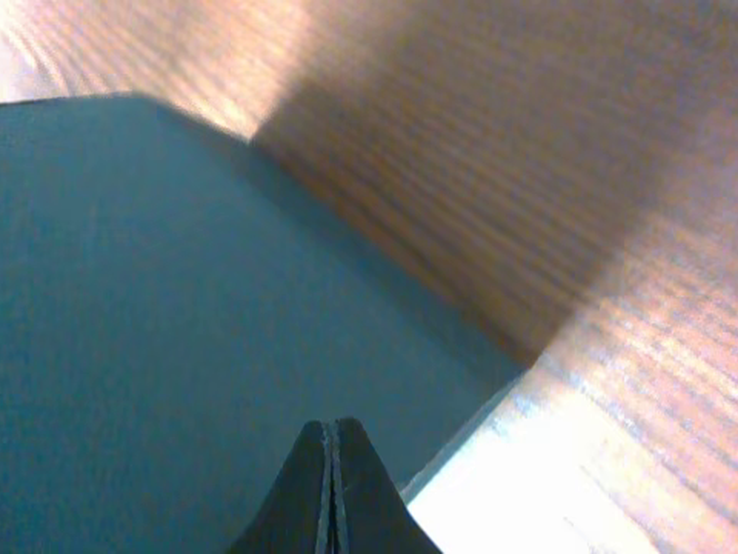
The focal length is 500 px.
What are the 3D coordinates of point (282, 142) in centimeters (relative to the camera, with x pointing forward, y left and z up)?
(28.5, 5.1, 7.8)

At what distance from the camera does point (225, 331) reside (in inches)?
6.03

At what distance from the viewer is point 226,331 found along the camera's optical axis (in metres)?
0.15

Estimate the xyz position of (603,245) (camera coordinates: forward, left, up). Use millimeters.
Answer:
(213, -95, 13)

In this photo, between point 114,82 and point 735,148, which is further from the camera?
point 114,82

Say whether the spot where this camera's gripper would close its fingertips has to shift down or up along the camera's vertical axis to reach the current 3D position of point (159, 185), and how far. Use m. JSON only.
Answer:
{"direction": "up", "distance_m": 0.071}

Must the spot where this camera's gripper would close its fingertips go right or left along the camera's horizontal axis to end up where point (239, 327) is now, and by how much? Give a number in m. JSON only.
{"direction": "left", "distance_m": 0.033}

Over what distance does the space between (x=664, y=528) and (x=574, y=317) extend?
0.281 feet

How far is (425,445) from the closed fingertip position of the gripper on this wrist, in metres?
0.06

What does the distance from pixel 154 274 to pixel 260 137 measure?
158 mm

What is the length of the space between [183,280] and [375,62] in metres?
0.17

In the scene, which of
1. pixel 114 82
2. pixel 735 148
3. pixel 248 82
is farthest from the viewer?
pixel 114 82

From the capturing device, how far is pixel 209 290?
162mm

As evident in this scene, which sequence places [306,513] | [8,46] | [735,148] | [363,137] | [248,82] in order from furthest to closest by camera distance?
[8,46], [248,82], [363,137], [735,148], [306,513]

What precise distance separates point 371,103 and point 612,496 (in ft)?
0.69

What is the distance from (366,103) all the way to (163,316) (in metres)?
0.17

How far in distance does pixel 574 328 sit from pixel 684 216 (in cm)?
5.9

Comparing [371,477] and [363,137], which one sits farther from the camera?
[363,137]

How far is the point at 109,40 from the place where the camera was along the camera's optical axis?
1.177 feet

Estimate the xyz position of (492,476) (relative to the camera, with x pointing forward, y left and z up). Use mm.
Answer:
(230, -55, -90)

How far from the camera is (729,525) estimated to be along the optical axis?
7.59 inches

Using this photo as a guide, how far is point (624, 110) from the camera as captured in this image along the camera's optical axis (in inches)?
8.31

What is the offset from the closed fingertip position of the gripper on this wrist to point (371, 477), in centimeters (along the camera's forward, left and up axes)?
(-2.3, -0.9, 0.6)

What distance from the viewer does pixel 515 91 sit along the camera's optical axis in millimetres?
230

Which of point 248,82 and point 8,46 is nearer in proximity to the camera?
point 248,82

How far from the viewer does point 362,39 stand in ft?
0.87

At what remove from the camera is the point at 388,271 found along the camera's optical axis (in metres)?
0.23
